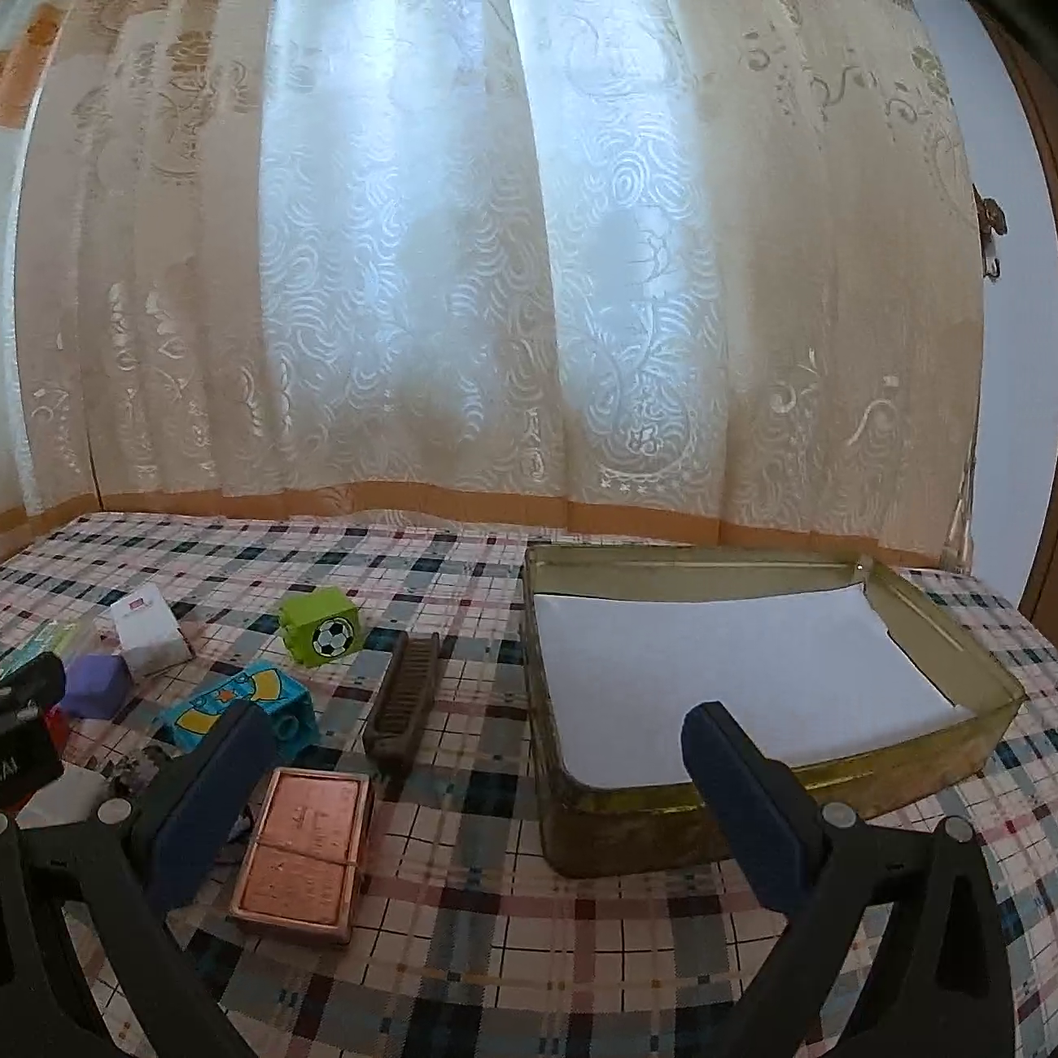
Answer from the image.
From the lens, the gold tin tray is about 14.3 centimetres away.
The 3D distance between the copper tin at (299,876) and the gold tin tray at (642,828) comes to 11.8 centimetres.
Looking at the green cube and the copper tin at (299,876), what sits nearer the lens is the copper tin.
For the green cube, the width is 4.7 centimetres.
